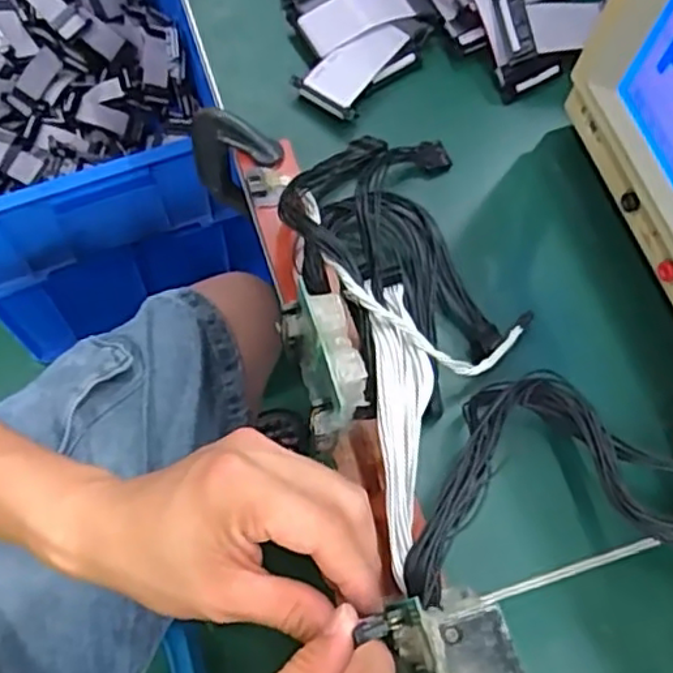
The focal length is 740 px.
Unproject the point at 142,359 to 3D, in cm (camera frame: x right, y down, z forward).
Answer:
(-15.5, 1.8, 58.9)

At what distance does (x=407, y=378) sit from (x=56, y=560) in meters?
0.174

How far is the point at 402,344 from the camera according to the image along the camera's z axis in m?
0.352

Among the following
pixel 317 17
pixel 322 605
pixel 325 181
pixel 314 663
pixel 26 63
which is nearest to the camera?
pixel 314 663

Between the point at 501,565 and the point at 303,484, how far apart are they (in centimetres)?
11.4

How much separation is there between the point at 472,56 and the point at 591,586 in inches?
12.26

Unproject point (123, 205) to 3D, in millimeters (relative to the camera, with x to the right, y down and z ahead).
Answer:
(-238, -146, 826)

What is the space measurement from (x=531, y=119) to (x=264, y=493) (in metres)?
0.291

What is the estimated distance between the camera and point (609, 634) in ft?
1.148

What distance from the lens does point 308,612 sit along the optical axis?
0.995 ft

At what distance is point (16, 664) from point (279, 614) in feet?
0.812

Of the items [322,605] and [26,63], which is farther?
[26,63]

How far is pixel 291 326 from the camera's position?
0.331m

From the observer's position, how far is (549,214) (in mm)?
435

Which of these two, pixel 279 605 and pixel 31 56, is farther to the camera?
pixel 31 56

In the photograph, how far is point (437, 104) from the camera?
0.459 m

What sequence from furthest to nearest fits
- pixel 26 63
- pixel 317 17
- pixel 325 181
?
pixel 26 63 > pixel 317 17 > pixel 325 181

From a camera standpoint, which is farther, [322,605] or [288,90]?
[288,90]

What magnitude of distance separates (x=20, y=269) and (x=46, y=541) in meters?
0.631

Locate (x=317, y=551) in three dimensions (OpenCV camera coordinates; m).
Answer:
(-0.008, 0.086, 0.295)

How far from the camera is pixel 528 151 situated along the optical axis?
44.3cm

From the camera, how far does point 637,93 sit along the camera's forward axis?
377 millimetres

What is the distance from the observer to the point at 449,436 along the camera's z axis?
383 millimetres
